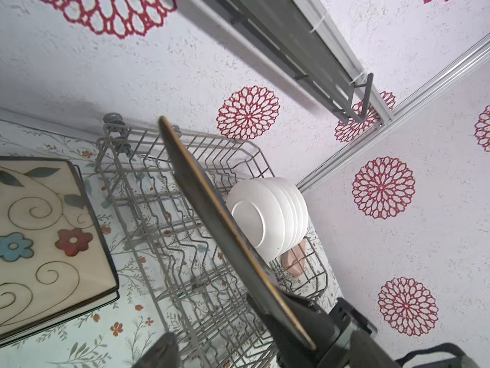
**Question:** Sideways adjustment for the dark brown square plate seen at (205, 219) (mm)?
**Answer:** Roughly 43 millimetres to the left for the dark brown square plate seen at (205, 219).

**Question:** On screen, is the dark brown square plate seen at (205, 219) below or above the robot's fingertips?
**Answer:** The dark brown square plate seen at (205, 219) appears above the robot's fingertips in the image.

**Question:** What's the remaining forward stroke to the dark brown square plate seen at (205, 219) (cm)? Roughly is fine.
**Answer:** Still 9 centimetres.

